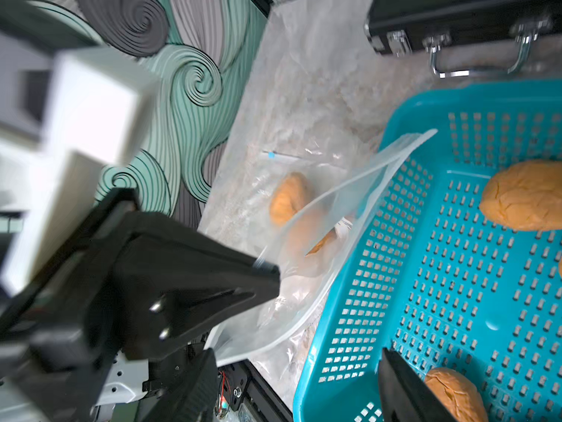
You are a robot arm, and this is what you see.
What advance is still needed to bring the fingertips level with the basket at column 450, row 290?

Something like 166 mm.

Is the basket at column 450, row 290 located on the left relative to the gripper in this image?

No

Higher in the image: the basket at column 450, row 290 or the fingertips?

In the image, the basket at column 450, row 290 appears higher than the fingertips.

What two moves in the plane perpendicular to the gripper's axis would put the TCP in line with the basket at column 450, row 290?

Shift 172 mm to the right and 107 mm down.

